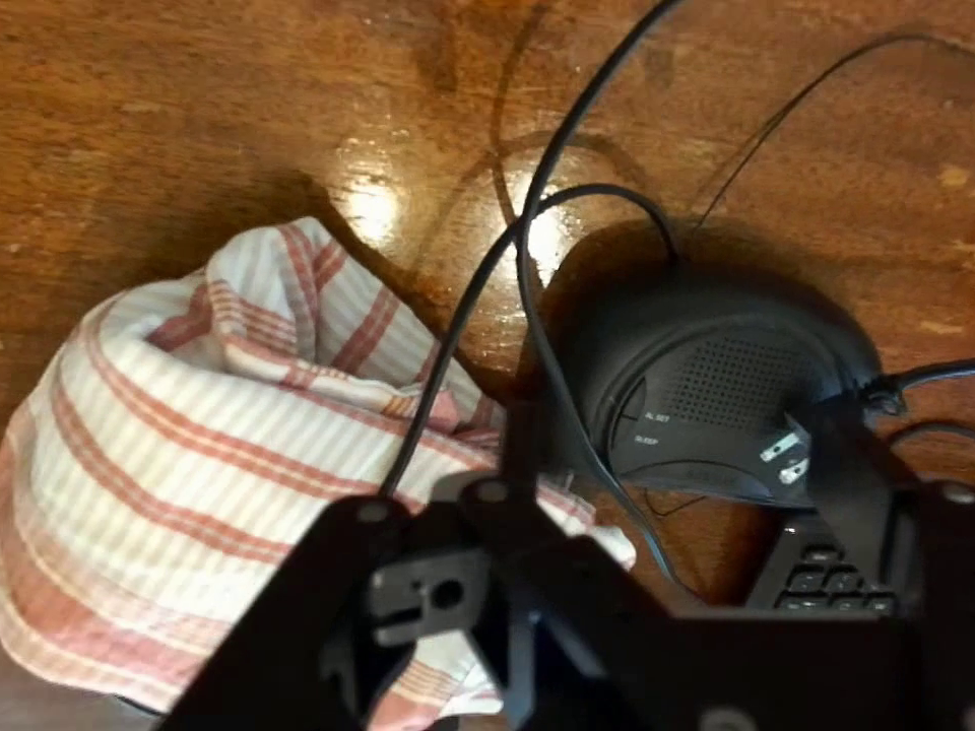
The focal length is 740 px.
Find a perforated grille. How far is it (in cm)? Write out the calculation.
Location: (745, 377)
Endpoints: (671, 384), (823, 384)
Apparent span = 823 - 671 = 152 px
Real span ~ 5.8 cm
Distance = focal length * real span / apparent span = 740 * 5.8 / 152 = 28.2 cm
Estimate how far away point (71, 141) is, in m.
0.25
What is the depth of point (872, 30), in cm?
26.0
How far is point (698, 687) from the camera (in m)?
0.07
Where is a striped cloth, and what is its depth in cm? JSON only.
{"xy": [217, 409], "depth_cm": 22.0}
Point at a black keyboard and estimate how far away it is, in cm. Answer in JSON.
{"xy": [808, 582], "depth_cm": 36.1}
